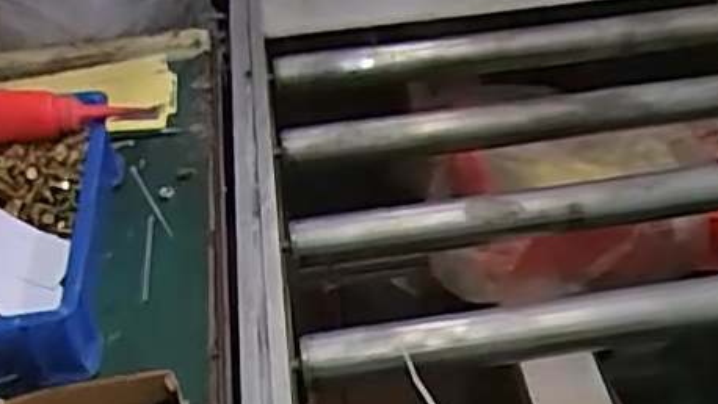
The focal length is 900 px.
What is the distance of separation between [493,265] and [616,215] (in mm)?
165

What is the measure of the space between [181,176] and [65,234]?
0.478ft

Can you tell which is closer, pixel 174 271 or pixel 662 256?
pixel 174 271

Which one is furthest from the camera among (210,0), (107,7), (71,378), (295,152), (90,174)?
(210,0)

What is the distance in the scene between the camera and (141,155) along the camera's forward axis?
0.889m

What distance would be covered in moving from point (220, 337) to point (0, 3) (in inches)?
20.65

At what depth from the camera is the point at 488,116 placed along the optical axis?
0.985m

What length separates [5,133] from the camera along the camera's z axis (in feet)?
2.687

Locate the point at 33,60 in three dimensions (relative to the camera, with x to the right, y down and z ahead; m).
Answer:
(-0.373, -0.163, 1.049)

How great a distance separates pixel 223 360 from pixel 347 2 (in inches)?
20.52

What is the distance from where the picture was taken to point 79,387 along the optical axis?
25.87 inches

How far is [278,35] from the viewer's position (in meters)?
1.122

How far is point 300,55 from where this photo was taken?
1100 mm

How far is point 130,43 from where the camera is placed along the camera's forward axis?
1019mm

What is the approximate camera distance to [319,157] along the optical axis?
38.19 inches

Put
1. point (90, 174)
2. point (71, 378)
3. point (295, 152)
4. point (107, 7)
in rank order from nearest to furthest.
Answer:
point (71, 378)
point (90, 174)
point (295, 152)
point (107, 7)

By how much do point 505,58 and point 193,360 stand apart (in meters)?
0.579

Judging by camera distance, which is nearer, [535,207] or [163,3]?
[535,207]

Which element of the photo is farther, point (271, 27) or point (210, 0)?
point (210, 0)

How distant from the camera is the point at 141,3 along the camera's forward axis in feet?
3.612

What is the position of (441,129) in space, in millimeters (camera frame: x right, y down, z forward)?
(90, -80, 988)

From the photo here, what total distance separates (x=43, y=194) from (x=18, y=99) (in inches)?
3.86

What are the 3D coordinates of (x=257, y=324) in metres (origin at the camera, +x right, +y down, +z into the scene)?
(-0.086, 0.105, 0.769)
